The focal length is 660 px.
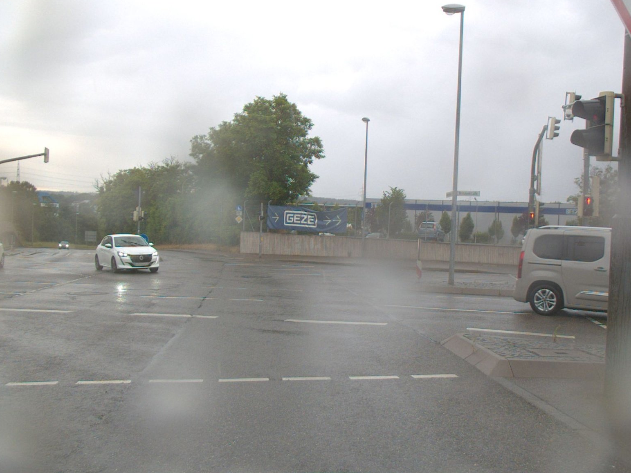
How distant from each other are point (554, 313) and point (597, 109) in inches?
331

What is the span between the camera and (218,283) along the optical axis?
65.6 ft

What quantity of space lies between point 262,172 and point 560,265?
118 feet

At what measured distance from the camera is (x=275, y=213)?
4485 cm

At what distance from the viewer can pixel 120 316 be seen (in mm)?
12034

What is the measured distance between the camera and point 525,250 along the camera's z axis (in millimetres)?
14247

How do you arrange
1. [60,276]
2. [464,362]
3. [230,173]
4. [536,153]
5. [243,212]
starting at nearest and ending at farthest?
[464,362] < [60,276] < [536,153] < [243,212] < [230,173]

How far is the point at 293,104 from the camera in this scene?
165 ft

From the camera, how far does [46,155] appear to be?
135ft

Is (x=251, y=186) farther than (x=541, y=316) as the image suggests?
Yes

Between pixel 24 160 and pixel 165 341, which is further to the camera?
pixel 24 160

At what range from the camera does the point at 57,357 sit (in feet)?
26.3

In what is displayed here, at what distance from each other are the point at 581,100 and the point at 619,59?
0.49 meters

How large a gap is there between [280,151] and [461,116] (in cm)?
2890

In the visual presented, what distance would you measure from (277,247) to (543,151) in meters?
18.9

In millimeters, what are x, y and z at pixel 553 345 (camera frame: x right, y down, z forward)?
(3093, 1353, 8630)

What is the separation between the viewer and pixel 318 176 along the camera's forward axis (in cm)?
4872

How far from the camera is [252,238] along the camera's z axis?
152 ft

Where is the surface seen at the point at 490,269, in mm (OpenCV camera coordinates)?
(8344, 1508, 31568)

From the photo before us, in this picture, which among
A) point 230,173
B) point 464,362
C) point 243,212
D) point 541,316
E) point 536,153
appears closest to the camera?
point 464,362

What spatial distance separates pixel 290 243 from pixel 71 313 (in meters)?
31.4

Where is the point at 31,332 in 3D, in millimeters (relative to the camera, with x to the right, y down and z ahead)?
(-4367, 1399, 10131)
